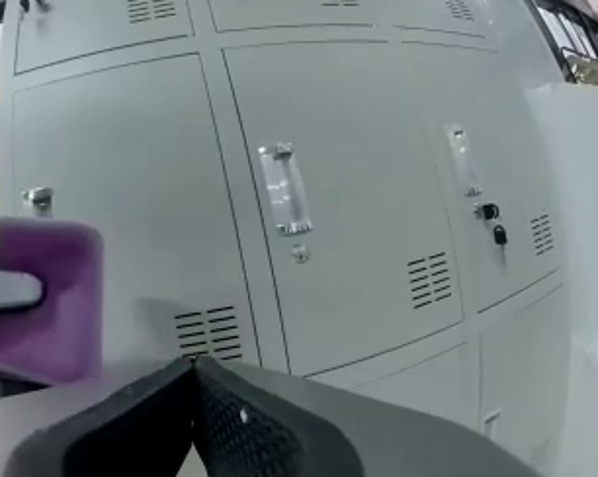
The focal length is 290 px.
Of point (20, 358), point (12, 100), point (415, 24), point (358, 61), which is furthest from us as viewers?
point (415, 24)

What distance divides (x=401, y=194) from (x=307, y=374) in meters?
0.247

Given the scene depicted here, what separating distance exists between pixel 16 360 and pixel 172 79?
1.113 ft

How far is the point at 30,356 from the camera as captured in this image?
13.8cm

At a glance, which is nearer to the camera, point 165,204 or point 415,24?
point 165,204

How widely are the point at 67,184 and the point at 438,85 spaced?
545 mm

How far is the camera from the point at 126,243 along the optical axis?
27.8 cm

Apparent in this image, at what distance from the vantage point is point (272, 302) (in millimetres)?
329

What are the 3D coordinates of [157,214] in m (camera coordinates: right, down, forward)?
(-0.151, -0.026, 0.292)

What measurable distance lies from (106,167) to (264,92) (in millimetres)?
214

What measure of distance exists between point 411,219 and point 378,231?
54 millimetres

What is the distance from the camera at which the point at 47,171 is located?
0.816ft

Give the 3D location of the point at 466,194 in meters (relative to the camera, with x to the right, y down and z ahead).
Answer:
(0.245, -0.059, 0.434)

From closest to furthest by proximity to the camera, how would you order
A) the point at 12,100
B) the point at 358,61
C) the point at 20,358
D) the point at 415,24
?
the point at 20,358 < the point at 12,100 < the point at 358,61 < the point at 415,24

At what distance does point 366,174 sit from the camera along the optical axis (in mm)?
379

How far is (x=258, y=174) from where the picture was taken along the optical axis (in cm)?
33.3

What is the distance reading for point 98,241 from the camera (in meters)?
0.186

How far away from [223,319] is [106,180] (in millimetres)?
205

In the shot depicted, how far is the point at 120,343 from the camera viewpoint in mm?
269

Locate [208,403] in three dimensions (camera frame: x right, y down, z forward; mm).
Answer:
(-28, 58, 92)

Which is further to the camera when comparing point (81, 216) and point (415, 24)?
point (415, 24)

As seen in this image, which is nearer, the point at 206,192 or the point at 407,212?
the point at 206,192

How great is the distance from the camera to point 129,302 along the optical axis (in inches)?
10.87
